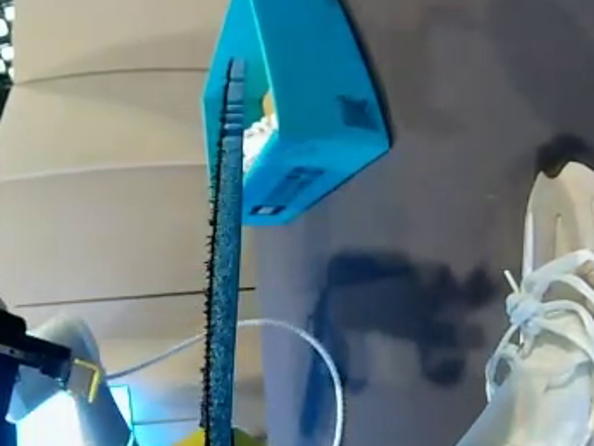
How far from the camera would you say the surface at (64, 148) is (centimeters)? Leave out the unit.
154.7
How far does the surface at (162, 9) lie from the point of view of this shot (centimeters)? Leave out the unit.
181.2
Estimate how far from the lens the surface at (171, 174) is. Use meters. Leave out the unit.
1.738
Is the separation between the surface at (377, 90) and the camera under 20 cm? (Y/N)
N
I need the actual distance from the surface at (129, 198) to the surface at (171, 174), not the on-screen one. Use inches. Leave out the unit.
9.4
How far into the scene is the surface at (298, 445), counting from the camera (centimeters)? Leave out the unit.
64.4
